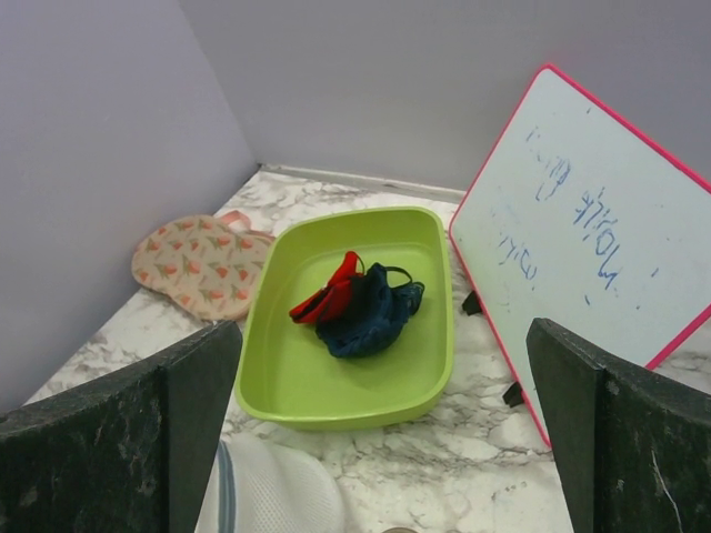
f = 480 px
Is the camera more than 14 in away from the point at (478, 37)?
Yes
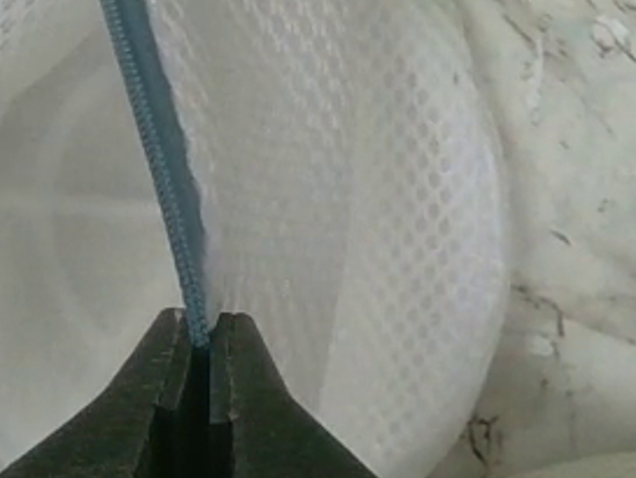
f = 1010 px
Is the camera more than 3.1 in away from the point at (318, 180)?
Yes
